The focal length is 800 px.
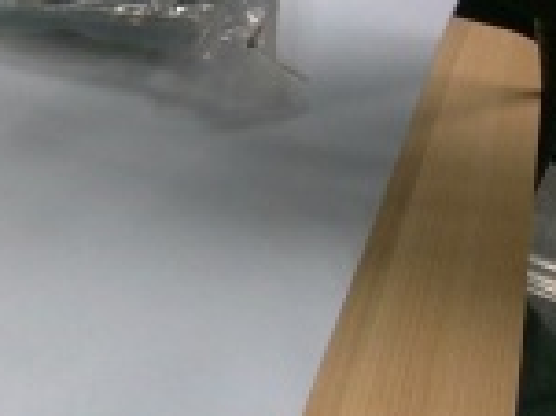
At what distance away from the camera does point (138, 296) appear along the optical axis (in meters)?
0.243

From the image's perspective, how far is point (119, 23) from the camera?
0.336 m

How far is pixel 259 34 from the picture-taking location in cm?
36.4

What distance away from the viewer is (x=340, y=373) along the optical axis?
10.48 inches

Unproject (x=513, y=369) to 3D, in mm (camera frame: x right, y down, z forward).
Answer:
(74, 52, 287)

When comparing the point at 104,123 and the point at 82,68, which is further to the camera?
the point at 82,68

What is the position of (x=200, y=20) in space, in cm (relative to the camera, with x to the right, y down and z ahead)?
(-3.3, -8.0, 33.7)

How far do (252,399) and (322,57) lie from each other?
0.709 ft

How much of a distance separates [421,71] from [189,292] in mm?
206

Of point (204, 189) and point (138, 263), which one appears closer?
point (138, 263)

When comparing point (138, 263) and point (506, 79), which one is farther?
point (506, 79)

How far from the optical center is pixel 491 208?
363 mm

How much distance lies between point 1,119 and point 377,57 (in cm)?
19.4

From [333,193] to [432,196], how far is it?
2.63 inches

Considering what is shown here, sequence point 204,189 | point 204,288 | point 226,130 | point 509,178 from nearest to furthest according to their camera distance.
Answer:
point 204,288
point 204,189
point 226,130
point 509,178

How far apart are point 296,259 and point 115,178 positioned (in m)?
0.071

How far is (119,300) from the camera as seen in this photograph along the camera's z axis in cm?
23.9

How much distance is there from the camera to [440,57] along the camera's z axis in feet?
1.545

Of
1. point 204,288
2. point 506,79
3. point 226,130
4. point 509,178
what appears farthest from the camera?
point 506,79

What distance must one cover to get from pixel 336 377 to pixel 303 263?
37 mm

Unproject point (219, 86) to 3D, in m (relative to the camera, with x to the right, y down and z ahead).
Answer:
(-0.027, -0.054, 0.356)

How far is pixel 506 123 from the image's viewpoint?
0.428 m

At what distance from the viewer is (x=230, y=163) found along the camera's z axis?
30.9 centimetres
